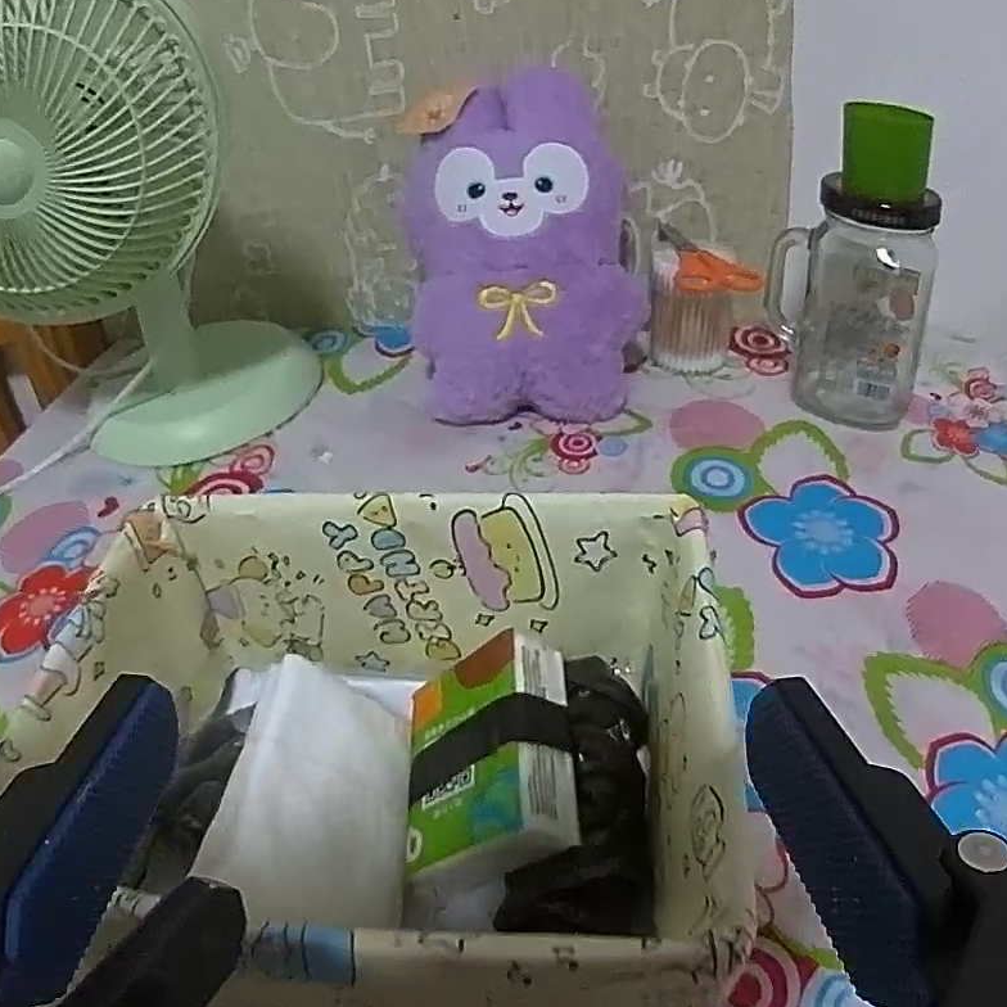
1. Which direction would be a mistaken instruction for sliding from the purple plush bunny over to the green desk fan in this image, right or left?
Right.
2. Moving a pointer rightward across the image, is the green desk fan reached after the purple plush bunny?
No.
